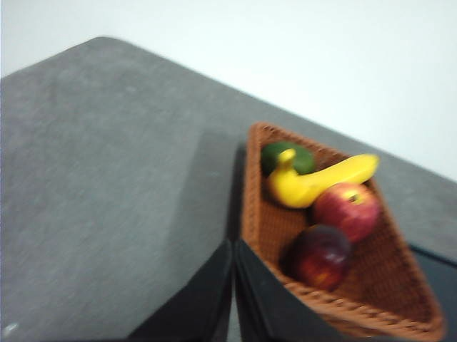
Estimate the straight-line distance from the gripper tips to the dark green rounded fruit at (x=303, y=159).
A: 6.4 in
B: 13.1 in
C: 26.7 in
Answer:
B
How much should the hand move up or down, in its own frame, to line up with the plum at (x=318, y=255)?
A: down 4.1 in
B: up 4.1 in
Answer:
A
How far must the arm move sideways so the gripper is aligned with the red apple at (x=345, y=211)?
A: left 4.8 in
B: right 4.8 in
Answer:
B
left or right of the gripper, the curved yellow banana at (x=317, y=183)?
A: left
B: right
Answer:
B
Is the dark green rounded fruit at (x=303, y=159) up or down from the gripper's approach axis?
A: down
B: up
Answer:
A
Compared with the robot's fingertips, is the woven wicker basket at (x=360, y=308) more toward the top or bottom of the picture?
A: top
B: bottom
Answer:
B
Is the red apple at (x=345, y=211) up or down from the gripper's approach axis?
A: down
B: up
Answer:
A
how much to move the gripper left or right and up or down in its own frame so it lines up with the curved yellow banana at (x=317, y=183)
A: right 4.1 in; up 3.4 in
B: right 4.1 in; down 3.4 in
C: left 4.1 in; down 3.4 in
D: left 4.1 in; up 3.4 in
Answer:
B
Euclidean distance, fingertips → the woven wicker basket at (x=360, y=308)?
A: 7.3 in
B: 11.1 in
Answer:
A
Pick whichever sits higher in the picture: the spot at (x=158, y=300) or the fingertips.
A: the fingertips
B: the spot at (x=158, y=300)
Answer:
A
